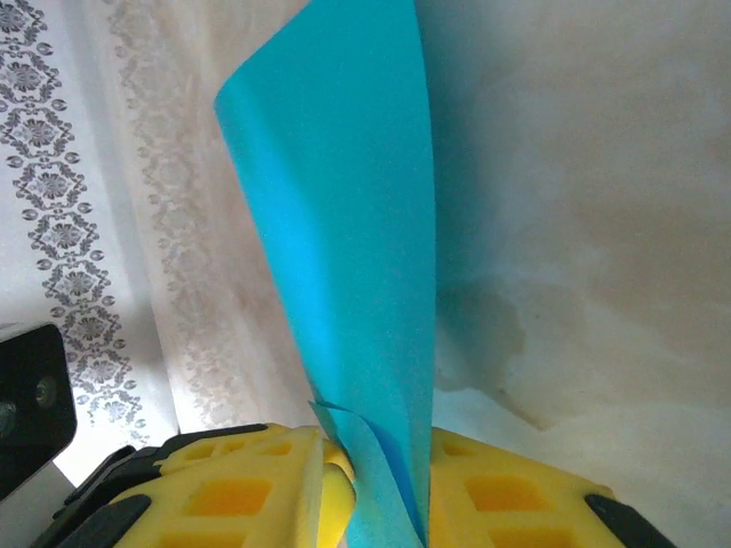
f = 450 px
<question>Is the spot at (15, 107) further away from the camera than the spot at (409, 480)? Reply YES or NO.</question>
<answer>YES</answer>
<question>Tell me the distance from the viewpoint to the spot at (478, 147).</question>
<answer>8.2 cm</answer>
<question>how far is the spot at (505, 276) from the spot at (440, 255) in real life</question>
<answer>1.7 cm</answer>
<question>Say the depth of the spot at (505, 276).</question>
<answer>8.4 cm</answer>
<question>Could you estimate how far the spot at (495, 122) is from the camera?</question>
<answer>7.8 cm</answer>
